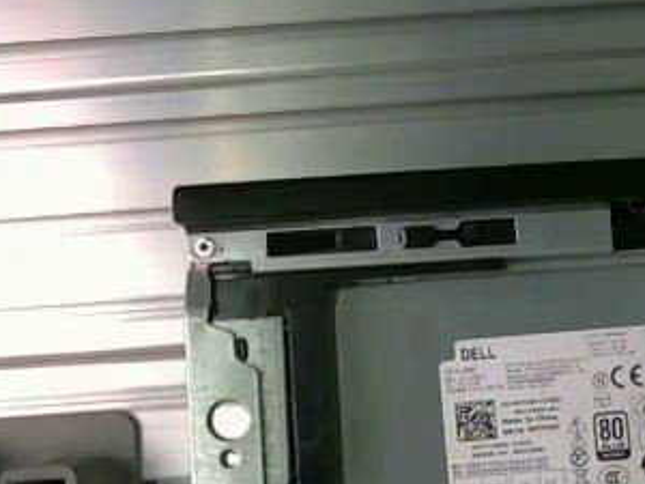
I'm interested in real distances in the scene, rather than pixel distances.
Distance (the spot at (459, 442), the spot at (583, 390)): 34 mm
the spot at (459, 442) observed depth: 208 mm
est. distance the spot at (478, 226) to the spot at (624, 461): 70 mm
the spot at (237, 482) depth: 199 mm
the spot at (478, 226) camera depth: 206 mm
